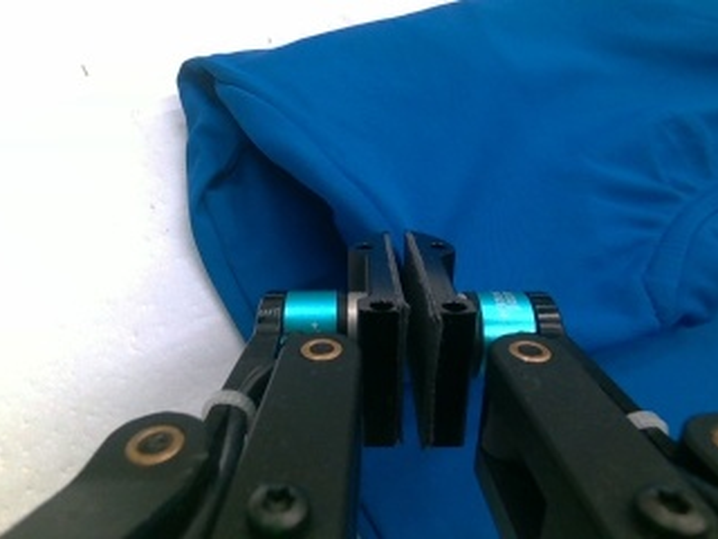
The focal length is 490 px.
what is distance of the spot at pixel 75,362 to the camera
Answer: 4.5 inches or so.
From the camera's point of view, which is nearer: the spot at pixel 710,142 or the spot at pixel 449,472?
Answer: The nearer one is the spot at pixel 449,472.
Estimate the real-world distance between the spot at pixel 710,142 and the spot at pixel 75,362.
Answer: Around 9.5 inches.
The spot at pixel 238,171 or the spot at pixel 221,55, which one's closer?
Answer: The spot at pixel 238,171 is in front.
